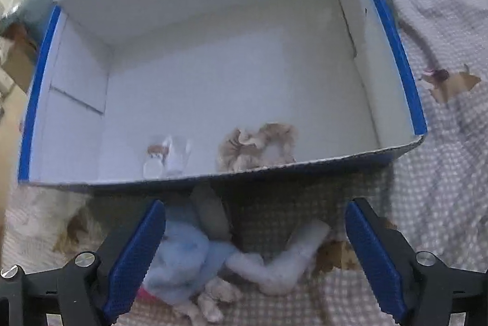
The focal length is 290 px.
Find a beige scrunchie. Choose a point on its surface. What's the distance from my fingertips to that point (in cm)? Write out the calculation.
Where the fingertips would meet: at (259, 206), depth ≈ 12.9 cm
Beige scrunchie: at (254, 146), depth ≈ 26.1 cm
Ahead = object depth − fingertip depth = 26.1 − 12.9 = 13.2 cm
Right of the fingertips ≈ -0.4 cm
Down from the fingertips ≈ -1.9 cm
Straight-line distance = √(ahead² + right² + down²) = √(13.2² + (-0.4)² + (-1.9)²) = 13.3 cm
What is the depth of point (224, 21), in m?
0.329
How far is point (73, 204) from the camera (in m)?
0.291
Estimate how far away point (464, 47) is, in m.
0.263
